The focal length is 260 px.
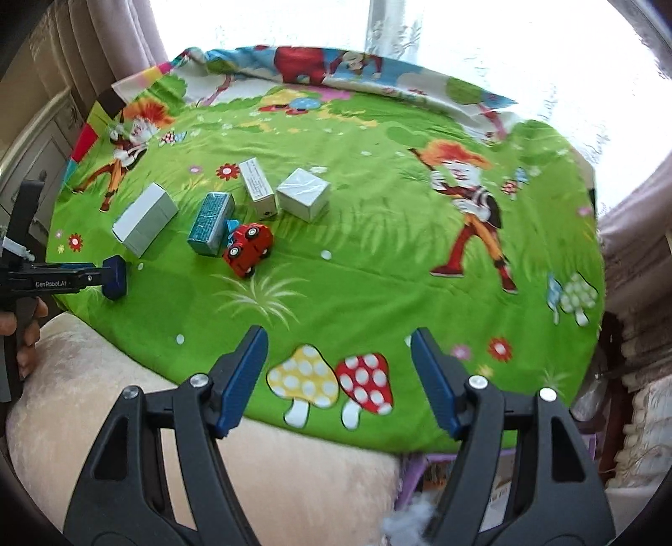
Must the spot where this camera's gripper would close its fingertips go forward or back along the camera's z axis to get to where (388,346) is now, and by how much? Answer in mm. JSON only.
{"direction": "forward", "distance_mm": 100}

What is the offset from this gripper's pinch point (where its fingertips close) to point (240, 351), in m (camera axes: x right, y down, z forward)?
(-0.041, -0.001, -0.037)

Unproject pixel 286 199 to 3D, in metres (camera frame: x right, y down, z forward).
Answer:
(-0.057, -0.066, 0.267)

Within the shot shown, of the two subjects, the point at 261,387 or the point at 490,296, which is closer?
the point at 261,387

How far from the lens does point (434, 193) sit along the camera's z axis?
316 millimetres

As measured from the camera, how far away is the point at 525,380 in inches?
8.14

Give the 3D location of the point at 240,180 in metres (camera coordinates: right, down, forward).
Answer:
(-0.131, -0.107, 0.311)

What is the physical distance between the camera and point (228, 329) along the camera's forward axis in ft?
0.746

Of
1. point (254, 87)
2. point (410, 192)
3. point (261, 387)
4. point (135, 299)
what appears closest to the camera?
point (261, 387)

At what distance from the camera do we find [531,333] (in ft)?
0.755

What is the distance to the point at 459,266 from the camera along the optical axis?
270 millimetres

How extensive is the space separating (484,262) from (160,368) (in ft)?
1.242

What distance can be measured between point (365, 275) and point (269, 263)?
9.9 cm

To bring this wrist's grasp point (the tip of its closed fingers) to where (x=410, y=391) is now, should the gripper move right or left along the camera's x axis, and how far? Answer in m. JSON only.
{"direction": "right", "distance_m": 0.063}

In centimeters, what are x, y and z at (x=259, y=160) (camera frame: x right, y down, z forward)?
(-11.2, -14.1, 32.9)

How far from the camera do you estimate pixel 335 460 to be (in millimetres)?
166

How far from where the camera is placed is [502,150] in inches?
14.04

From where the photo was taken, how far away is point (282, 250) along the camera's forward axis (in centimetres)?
26.7

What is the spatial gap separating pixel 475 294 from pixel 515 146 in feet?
0.901

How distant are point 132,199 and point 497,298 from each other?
20.47 inches

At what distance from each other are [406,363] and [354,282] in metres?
0.094

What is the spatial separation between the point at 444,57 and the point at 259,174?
0.508 metres

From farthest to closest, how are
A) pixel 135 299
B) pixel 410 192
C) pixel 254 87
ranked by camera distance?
pixel 254 87 → pixel 410 192 → pixel 135 299

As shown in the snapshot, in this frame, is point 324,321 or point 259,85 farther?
point 259,85

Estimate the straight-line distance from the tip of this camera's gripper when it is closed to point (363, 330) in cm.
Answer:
11.1

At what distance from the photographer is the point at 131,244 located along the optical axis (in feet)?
0.756

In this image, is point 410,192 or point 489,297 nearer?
point 489,297
